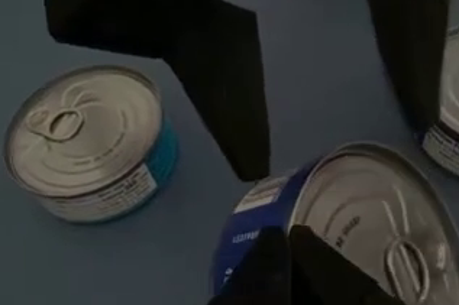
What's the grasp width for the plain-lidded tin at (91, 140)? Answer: About 0.079m
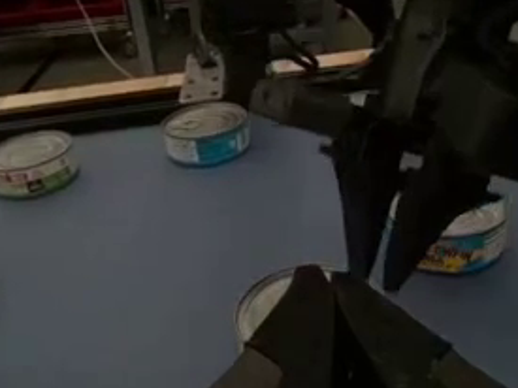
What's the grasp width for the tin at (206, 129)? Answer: About 0.078m
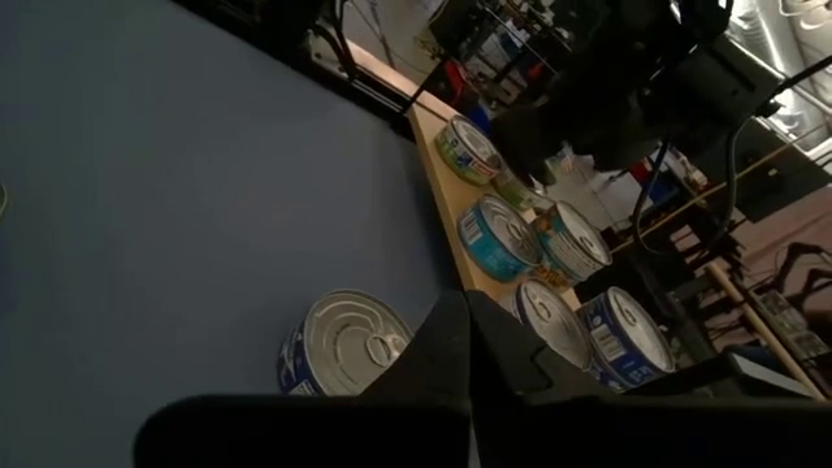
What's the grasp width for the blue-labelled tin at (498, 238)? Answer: About 0.076m
